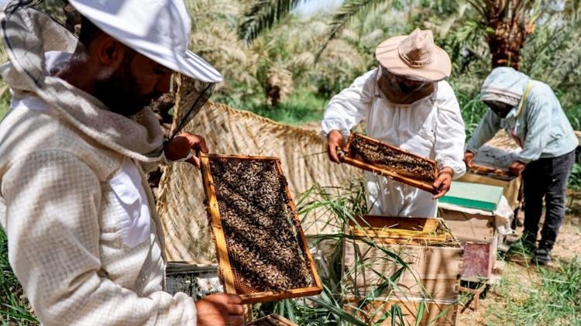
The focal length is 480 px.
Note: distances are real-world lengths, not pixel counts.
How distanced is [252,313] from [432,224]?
1.40 meters

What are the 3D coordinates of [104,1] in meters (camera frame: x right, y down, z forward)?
(-0.51, -0.44, 1.32)

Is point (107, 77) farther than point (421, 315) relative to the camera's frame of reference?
No

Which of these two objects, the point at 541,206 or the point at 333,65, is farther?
the point at 333,65

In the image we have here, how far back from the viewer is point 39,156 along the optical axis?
4.27ft

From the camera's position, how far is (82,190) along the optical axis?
4.45 ft

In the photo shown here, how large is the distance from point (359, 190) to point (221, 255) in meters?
2.65

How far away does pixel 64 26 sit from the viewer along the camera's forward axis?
5.85 ft

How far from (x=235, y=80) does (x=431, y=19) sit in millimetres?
6181

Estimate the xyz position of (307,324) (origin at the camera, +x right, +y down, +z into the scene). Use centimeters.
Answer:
(10, 93, 277)

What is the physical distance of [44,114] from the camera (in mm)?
1356

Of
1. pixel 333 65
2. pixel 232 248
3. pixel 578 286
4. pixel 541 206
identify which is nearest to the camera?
pixel 232 248

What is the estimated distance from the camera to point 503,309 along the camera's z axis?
4.36 meters

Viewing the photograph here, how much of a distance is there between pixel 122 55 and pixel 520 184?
5.51m

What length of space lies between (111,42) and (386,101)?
2672 millimetres

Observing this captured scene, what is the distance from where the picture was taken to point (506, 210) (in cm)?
434

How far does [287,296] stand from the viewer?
6.90 feet

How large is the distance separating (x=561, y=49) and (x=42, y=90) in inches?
511

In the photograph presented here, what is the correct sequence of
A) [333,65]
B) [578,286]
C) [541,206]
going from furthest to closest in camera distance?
[333,65] → [541,206] → [578,286]

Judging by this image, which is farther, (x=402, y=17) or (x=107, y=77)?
(x=402, y=17)

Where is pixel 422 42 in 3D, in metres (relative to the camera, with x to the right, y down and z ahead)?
(0.98, -0.90, 3.57)

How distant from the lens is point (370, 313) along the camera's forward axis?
2.96 meters

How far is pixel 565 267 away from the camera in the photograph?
5.13 m
